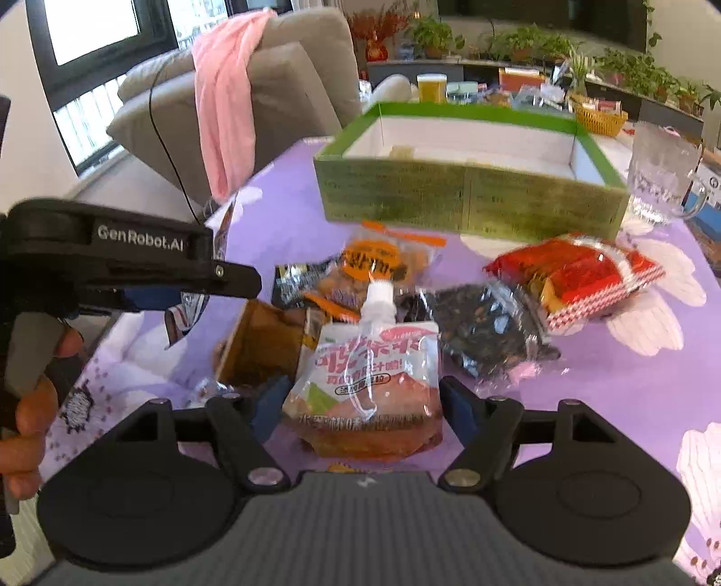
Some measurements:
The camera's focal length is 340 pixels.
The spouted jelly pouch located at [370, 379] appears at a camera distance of 0.125 m.
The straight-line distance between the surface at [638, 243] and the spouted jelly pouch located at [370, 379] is 0.315 m.
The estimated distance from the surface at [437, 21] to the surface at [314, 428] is 2.584 m.
